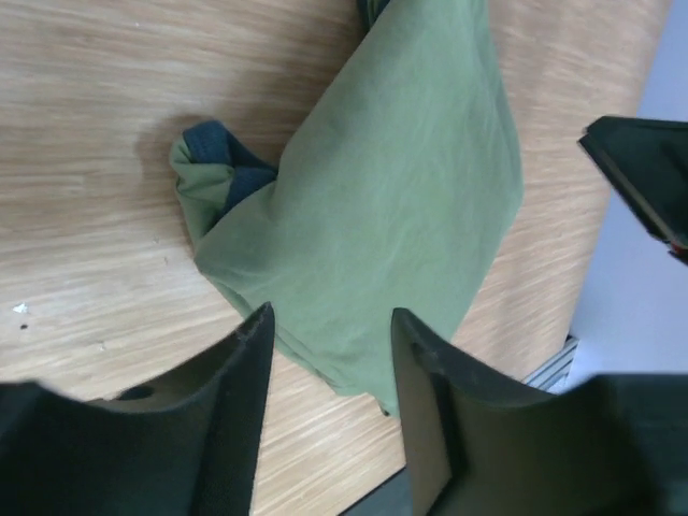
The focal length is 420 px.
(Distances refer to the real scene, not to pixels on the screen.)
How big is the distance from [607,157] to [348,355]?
185 millimetres

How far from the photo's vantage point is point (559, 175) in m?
0.469

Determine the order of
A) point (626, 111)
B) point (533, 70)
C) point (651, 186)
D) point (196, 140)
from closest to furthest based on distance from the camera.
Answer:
point (196, 140), point (651, 186), point (533, 70), point (626, 111)

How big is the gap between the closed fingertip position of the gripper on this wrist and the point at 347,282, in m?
0.082

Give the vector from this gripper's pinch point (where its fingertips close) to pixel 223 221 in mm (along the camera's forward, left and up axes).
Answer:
(38, 51, 35)

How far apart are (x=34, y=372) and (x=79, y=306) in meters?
0.032

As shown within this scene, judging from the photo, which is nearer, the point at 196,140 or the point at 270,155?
the point at 196,140

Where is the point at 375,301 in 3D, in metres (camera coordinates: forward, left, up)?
(0.261, -0.019, -0.025)

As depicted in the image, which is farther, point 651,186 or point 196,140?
point 651,186

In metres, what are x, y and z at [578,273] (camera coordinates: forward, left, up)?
(0.632, -0.353, -0.020)

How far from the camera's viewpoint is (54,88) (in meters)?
0.151

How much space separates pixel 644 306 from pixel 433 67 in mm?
636

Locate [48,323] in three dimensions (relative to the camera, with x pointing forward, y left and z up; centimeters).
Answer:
(17.4, 12.4, -2.6)

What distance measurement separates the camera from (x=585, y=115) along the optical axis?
0.463m

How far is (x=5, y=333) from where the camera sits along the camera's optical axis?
16.5cm

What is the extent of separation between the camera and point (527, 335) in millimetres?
569

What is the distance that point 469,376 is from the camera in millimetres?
83

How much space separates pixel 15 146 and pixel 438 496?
174 mm

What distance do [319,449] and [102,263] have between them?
9.01 inches

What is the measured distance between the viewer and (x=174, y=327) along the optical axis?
8.41 inches

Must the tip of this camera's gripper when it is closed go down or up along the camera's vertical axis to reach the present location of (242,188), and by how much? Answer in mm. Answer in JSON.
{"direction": "up", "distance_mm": 51}

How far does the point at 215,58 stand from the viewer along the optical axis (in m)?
0.185

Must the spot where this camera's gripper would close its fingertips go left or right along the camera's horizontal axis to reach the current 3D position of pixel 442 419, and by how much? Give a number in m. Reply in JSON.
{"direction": "right", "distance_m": 0.021}

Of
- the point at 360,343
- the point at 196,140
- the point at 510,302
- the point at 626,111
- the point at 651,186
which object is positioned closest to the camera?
the point at 196,140

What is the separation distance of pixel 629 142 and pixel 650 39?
17.47 inches

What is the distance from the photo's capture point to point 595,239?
24.76 inches

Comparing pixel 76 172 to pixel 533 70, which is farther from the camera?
pixel 533 70
